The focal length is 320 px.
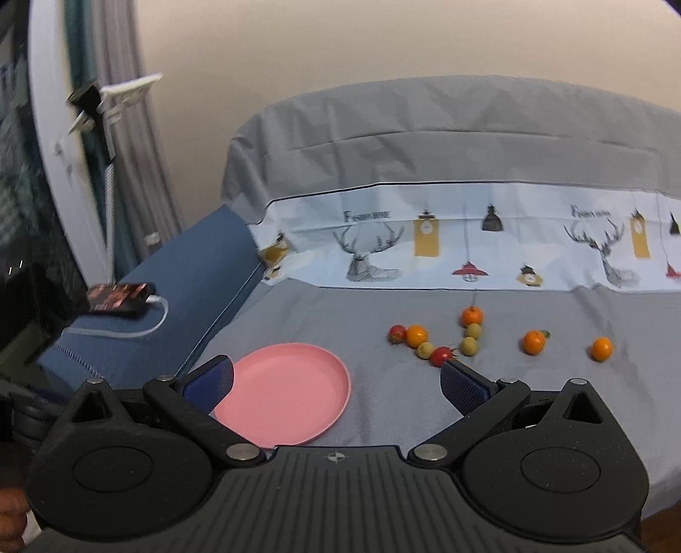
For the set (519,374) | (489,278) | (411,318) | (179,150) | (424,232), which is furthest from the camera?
(179,150)

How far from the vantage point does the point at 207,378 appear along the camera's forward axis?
0.105m

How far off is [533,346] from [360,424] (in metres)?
0.289

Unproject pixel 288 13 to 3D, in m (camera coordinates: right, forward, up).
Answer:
(-0.147, 0.677, 0.800)

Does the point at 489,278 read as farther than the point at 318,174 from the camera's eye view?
No

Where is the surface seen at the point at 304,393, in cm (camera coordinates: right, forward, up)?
(-4.8, 43.9, -15.6)

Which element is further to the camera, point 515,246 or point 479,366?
point 515,246

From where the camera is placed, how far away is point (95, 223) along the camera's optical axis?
0.914 meters

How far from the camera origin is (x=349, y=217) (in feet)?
2.600

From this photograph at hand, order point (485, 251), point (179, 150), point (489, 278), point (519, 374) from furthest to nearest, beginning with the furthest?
1. point (179, 150)
2. point (485, 251)
3. point (489, 278)
4. point (519, 374)

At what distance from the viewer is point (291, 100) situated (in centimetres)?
73.3

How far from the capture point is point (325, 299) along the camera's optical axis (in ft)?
2.154

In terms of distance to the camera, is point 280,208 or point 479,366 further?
point 280,208

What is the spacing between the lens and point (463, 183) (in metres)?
0.695

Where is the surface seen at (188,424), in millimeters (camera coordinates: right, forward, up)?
(-35, 64, -33)

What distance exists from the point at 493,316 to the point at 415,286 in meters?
0.179

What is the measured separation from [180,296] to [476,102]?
773 mm

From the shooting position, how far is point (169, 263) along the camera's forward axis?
0.551 m

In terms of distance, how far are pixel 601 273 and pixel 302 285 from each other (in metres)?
0.680

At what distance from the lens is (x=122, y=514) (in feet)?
0.107

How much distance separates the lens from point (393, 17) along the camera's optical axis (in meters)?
0.627

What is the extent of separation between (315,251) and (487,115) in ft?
1.856

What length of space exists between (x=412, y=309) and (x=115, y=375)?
1.674ft
